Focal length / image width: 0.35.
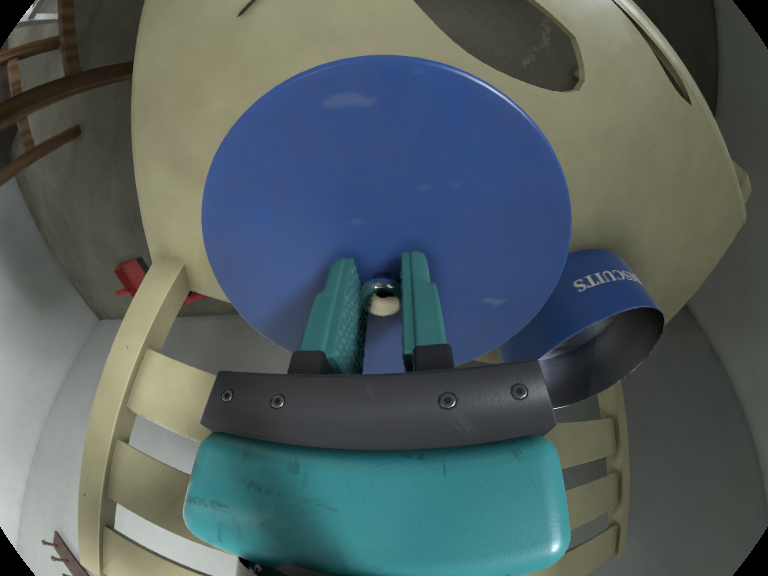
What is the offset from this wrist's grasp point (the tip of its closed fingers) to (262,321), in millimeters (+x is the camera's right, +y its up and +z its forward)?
(-77, -22, 30)

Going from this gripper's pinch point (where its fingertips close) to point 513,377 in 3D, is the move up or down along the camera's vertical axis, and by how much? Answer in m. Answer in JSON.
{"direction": "down", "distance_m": 0.023}

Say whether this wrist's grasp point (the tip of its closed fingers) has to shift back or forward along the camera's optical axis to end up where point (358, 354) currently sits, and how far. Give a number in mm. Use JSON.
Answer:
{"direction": "back", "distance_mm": 18}

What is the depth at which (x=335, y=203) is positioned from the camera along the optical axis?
0.107m

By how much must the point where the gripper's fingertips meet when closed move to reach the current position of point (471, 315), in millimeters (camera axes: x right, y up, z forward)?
(50, -17, 19)

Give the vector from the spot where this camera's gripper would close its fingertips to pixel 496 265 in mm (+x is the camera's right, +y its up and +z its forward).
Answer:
(56, 10, -6)

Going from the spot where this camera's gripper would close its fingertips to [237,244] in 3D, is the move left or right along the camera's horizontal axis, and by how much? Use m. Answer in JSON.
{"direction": "left", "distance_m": 0.073}

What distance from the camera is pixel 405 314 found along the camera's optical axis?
90mm

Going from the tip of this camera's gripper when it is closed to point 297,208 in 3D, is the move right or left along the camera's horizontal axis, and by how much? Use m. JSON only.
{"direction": "left", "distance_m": 0.036}

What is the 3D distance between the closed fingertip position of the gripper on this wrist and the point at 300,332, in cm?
6.9

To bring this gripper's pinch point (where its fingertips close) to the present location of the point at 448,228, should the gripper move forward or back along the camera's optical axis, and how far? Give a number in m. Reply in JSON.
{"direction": "back", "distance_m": 0.018}

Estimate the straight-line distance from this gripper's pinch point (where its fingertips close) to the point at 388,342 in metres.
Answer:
0.051

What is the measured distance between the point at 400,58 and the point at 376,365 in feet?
0.588

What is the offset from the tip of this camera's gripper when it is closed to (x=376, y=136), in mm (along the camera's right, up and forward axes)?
(-2, 54, -43)

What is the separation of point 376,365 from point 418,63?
0.178 metres

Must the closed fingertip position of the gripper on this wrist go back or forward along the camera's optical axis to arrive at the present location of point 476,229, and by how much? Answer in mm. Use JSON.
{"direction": "back", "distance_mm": 19}

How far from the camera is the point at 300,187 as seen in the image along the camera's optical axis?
10.2 centimetres

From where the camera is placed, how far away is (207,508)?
0.132 feet

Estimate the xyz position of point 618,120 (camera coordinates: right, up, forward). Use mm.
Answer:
(191, 137, 133)

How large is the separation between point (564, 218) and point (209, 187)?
165 mm
